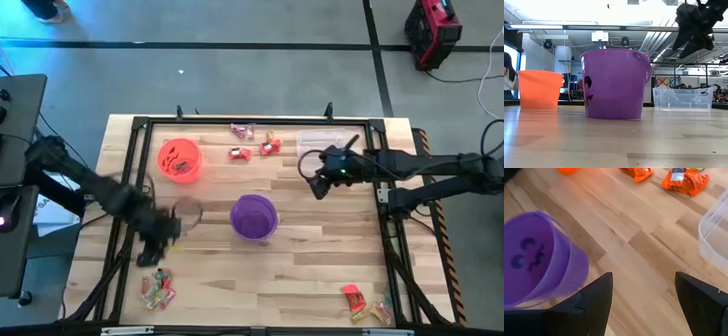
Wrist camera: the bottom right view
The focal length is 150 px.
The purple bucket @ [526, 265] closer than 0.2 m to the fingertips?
No
